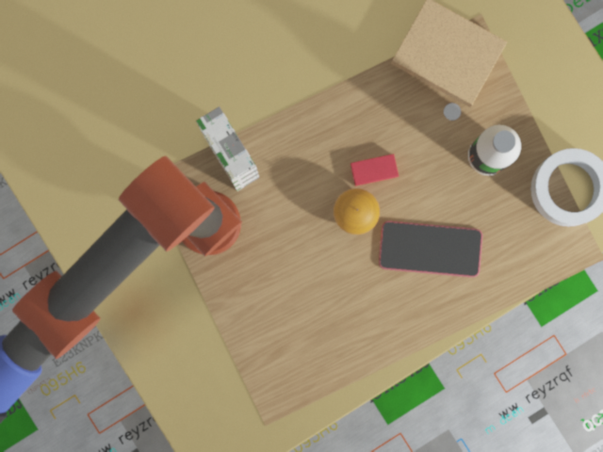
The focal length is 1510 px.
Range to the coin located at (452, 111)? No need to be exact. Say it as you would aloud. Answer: Two hundred twenty-one centimetres
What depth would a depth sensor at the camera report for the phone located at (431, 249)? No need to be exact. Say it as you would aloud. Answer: Two hundred nineteen centimetres
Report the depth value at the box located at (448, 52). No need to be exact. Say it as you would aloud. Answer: Two hundred nineteen centimetres
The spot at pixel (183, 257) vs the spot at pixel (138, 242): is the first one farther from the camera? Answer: Yes
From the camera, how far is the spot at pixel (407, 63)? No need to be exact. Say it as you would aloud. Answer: Two hundred nineteen centimetres
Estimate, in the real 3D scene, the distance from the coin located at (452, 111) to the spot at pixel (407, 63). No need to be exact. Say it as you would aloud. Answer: Ten centimetres
